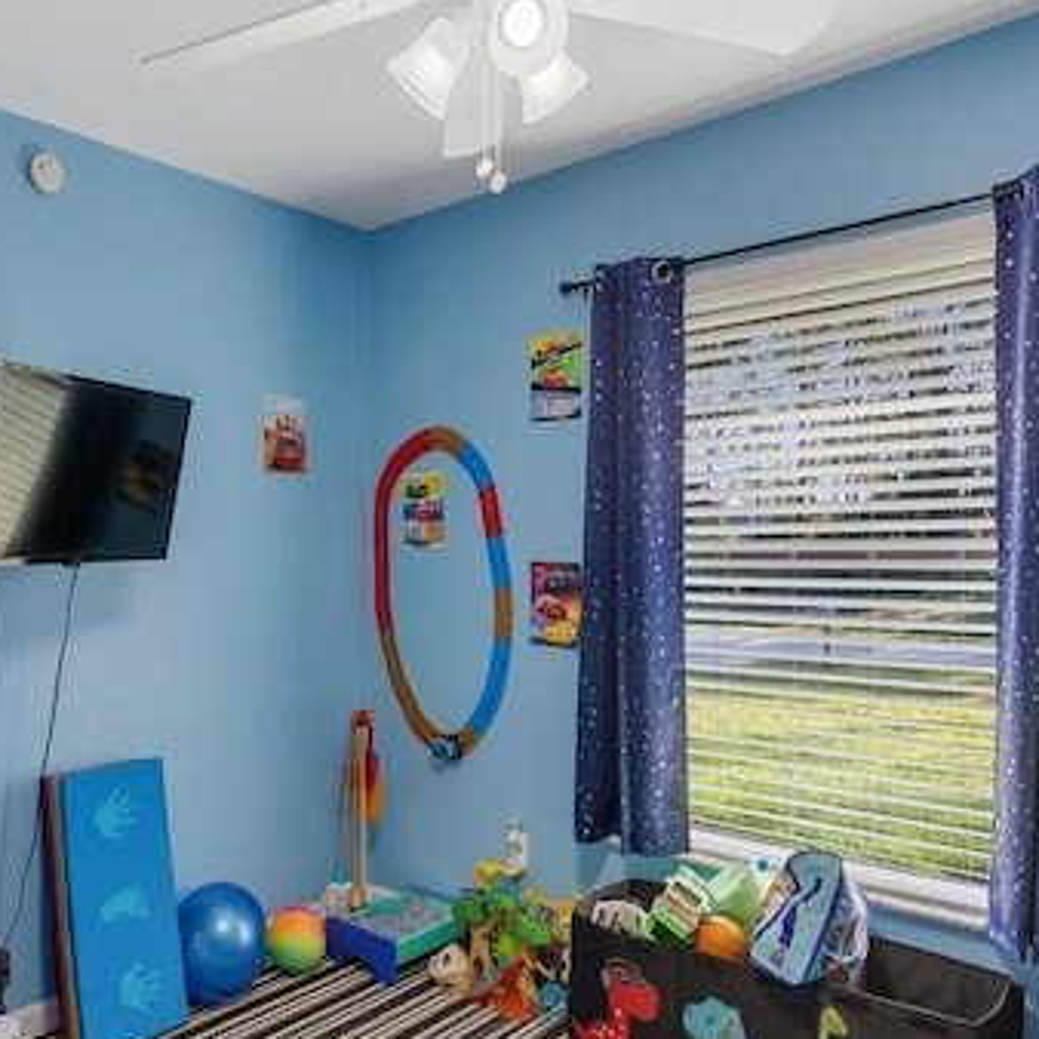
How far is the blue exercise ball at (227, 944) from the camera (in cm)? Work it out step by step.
Endpoints: (220, 881), (220, 1004)
Actual size ≈ 36.3 cm
Size in the image = 1004 - 881 = 123 px
Focal length ≈ 1000 px
Distance = focal length * actual size / size in the image = 1000 * 36.3 / 123 = 295.1 cm
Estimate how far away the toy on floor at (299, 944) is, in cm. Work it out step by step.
Endpoints: (295, 904), (295, 975)
Actual size ≈ 22.4 cm
Size in the image = 975 - 904 = 71 px
Distance = focal length * actual size / size in the image = 1000 * 22.4 / 71 = 315.5 cm
